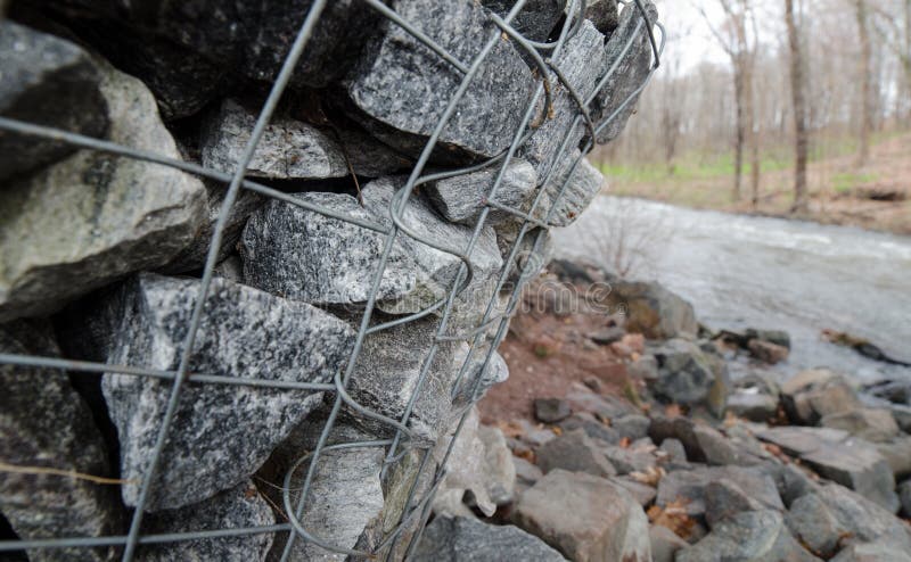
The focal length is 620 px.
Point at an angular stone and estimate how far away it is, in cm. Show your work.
Pixel: (359, 251)
Edges: (240, 247), (500, 261)
Apparent size = sqrt((500 - 240)^2 + (261 - 247)^2) = 260 px
Real size: about 14.0 cm
Depth = focal length * real size / apparent size = 620 * 14.0 / 260 = 33.4 cm
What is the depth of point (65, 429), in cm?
26.3
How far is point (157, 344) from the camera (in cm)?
25.9
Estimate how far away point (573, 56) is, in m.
0.389
